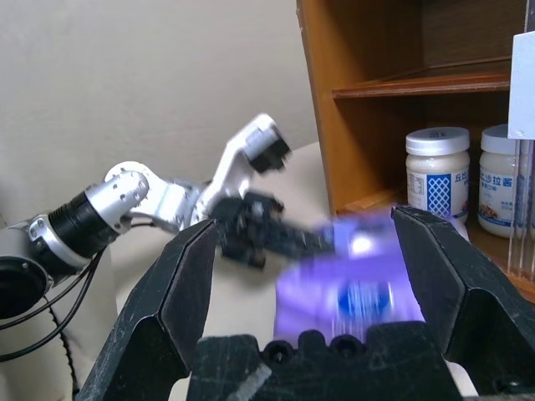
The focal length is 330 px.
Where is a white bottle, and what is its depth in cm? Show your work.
Pixel: (437, 159)
Edges: (407, 175), (467, 175)
Span in the image = 467 - 407 = 60 px
Real span ≈ 5.2 cm
Depth = focal length × real span / span in the image = 330 × 5.2 / 60 = 28.6 cm
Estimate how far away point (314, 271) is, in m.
0.18
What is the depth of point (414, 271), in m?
0.09
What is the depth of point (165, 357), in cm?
7.2
